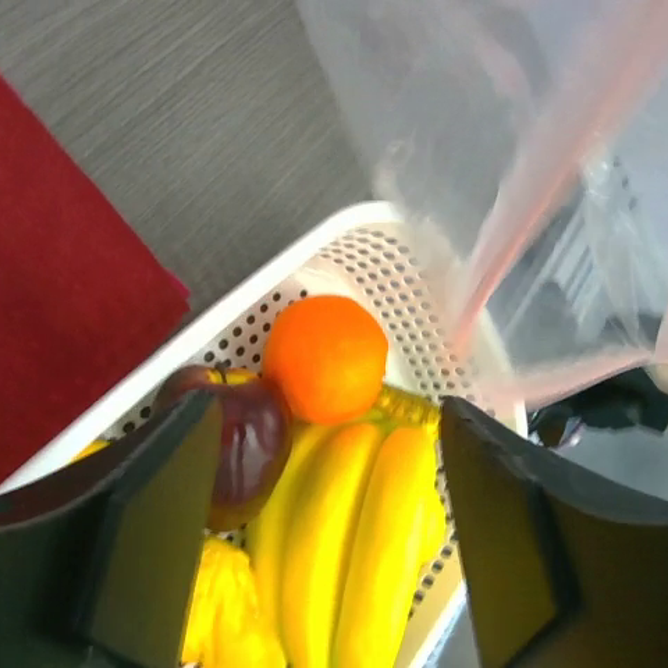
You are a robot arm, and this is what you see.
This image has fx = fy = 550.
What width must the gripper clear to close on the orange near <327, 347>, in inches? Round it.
3in

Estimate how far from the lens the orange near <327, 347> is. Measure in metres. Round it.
0.30m

